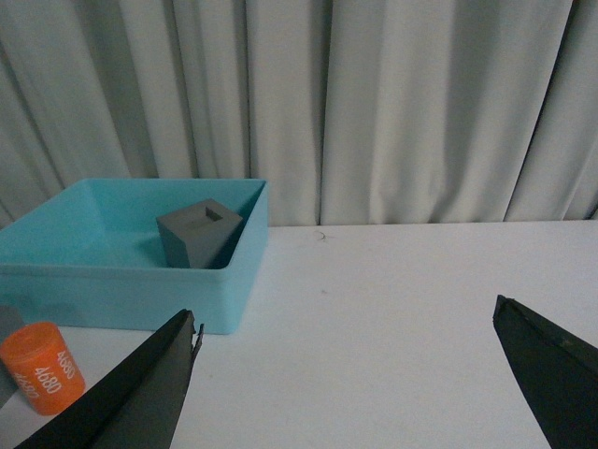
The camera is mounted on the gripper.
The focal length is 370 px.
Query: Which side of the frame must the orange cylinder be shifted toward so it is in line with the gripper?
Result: Right
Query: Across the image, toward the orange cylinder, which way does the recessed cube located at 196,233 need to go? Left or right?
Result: Left
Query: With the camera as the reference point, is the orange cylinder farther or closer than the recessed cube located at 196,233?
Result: Closer
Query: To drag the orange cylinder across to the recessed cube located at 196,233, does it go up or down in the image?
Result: Up
